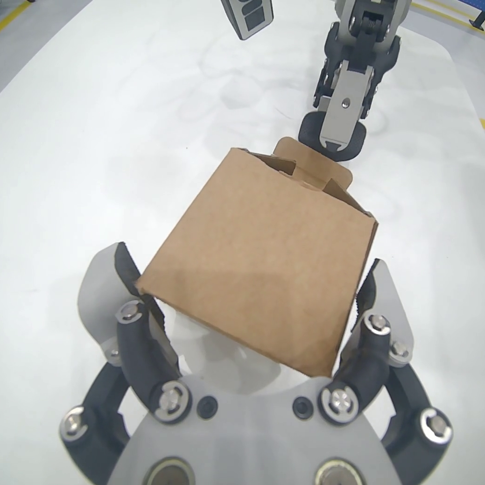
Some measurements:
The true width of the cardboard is 8 cm.
